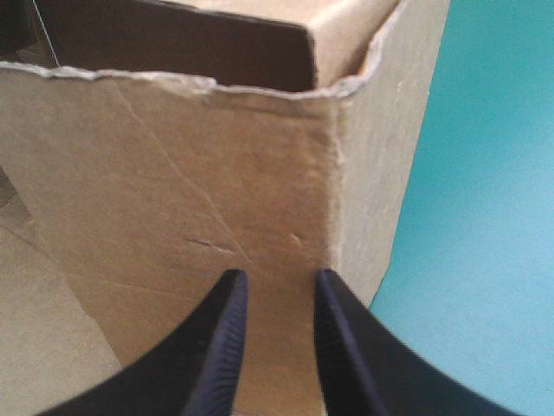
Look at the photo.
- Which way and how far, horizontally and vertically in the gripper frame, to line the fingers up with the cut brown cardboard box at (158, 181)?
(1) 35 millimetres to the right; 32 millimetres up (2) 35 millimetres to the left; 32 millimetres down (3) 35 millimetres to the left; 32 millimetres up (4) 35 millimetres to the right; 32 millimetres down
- (3)
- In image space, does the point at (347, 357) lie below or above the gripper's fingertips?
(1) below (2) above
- (1)
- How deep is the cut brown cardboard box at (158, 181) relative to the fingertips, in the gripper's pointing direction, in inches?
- 0.5 inches
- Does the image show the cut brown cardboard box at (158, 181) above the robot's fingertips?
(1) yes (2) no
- (1)
